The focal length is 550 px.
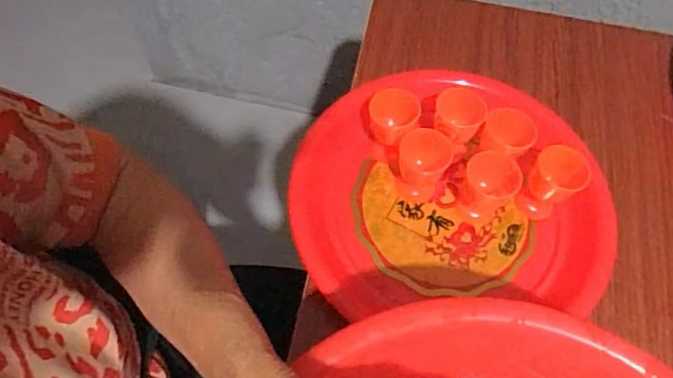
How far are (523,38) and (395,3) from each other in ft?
0.460

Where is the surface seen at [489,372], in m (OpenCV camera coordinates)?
(0.099, 0.119, 0.353)

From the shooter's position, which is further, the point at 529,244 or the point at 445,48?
the point at 445,48

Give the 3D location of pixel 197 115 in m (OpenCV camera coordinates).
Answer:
(-0.309, -0.163, 1.212)

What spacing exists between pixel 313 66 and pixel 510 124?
2.152 feet

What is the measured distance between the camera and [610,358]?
1.032ft

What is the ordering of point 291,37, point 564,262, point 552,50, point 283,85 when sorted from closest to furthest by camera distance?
point 564,262 → point 552,50 → point 291,37 → point 283,85

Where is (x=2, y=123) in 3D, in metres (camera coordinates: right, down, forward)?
(-0.167, -0.033, 0.273)

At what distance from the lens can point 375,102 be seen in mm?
452

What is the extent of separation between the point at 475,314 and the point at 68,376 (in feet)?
0.761

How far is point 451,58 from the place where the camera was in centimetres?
56.1

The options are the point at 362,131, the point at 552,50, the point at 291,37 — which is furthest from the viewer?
the point at 291,37

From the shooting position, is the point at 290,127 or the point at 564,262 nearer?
the point at 564,262

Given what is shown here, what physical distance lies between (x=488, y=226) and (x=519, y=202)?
3.8 centimetres

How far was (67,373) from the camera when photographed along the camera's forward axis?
0.300 m

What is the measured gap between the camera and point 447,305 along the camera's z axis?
32.5cm

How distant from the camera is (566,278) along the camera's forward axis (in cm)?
42.0

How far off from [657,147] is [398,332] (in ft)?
1.149

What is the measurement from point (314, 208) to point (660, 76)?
0.375 meters

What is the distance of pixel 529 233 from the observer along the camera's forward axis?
0.460m

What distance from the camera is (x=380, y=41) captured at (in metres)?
0.583

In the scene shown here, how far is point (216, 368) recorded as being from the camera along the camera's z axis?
269mm

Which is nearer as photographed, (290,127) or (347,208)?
(347,208)
